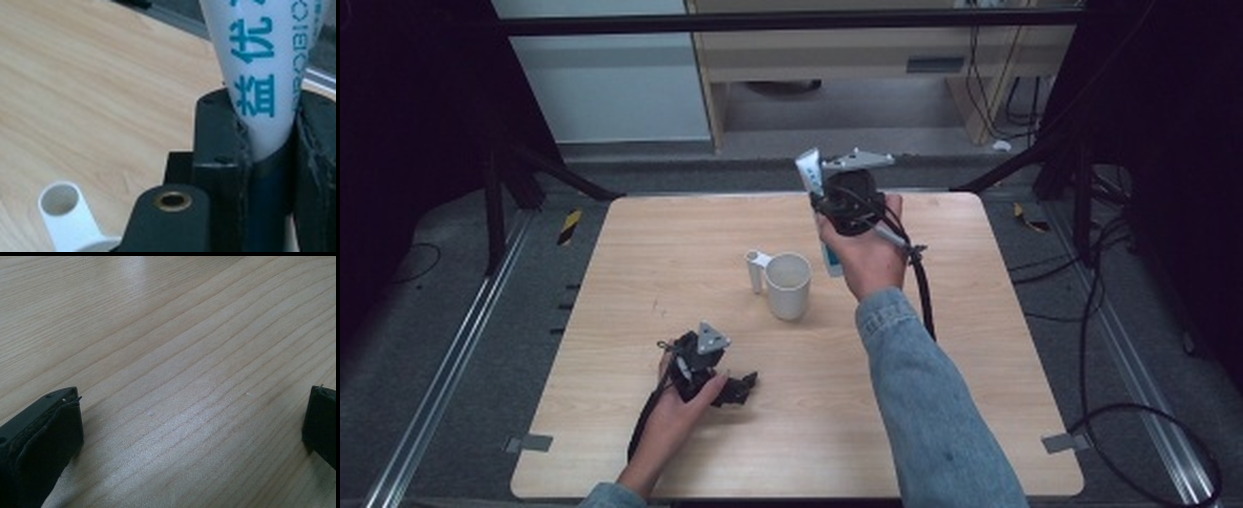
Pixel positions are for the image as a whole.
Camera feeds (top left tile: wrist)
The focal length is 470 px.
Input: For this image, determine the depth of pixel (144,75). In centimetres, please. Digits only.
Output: 45.3
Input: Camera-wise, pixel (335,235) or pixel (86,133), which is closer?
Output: pixel (335,235)
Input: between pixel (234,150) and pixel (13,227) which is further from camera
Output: pixel (13,227)
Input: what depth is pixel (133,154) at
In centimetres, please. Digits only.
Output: 39.3
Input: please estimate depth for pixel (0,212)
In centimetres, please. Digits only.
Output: 36.6
